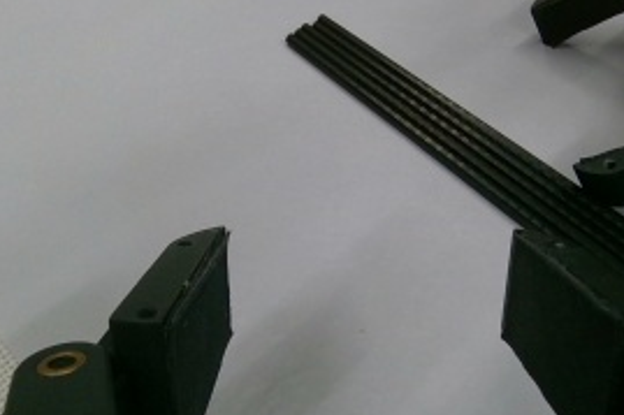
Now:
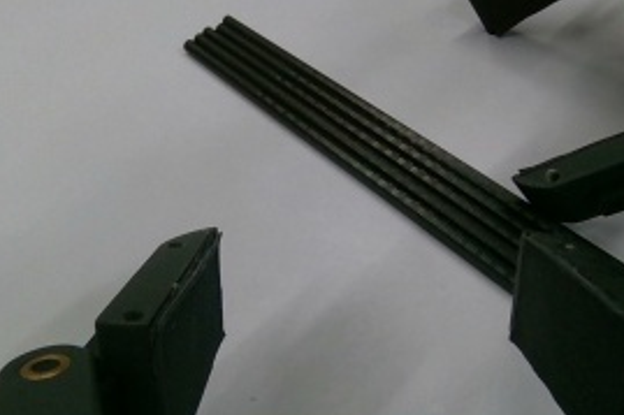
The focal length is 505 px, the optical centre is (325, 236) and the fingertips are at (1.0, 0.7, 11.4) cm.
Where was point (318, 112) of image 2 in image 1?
[403, 102]
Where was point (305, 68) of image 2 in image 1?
[389, 63]
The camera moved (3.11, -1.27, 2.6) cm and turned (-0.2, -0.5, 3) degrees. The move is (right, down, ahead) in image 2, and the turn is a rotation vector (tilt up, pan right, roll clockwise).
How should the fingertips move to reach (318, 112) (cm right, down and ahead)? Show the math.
Match in image 1: (403, 102)
Lens distortion: small
With the camera's turn undone = (403, 102) rotated by (0.2, 0.5, -3) degrees = (400, 96)
Shift in x = 400 - 318 = 82 px
Pixels from centre = 400 - 325 = 75 px
Depth = (focal length * move right - pixels from centre * move ahead) / shift = (505 * 3.11 - 75 * 2.6) / 82 = (1570.55 - 195) / 82 = 1375.55 / 82 = 16.8 cm
Right of the camera = (x - centre x) * depth / focal length = (318 - 325) * 16.8 / 505 = -0.2 cm
Down from the camera = (y - centre y) * depth / focal length = (112 - 236) * 16.8 / 505 = -4.1 cm
Offset = (right, down, depth) - fingertips = (-0.2, -4.1, 16.8) - (1.0, 0.7, 11.4) = (-1.2, -4.8, 5.4) cm
Between the fingers? no
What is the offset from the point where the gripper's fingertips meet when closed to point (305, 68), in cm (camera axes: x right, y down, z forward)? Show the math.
Match in image 1: (389, 63)
Lens distortion: small
With the camera's turn undone = (389, 63) rotated by (0.2, 0.5, -3) degrees = (384, 58)
Shift in x = 384 - 305 = 79 px
Pixels from centre = 384 - 325 = 59 px
Depth = (focal length * move right - pixels from centre * move ahead) / shift = (505 * 3.11 - 59 * 2.6) / 79 = (1570.55 - 153.4) / 79 = 1417.15 / 79 = 17.9 cm
Right of the camera = (x - centre x) * depth / focal length = (305 - 325) * 17.9 / 505 = -0.7 cm
Down from the camera = (y - centre y) * depth / focal length = (68 - 236) * 17.9 / 505 = -6.0 cm
Offset = (right, down, depth) - fingertips = (-0.7, -6.0, 17.9) - (1.0, 0.7, 11.4) = (-1.7, -6.7, 6.5) cm
Between the fingers? no
